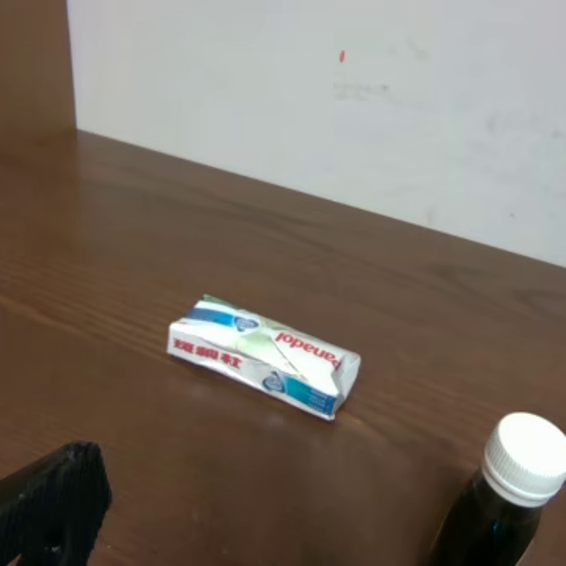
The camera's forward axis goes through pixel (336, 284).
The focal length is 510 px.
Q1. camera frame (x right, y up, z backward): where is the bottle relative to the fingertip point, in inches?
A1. (2.3, -2.1, -3.8)

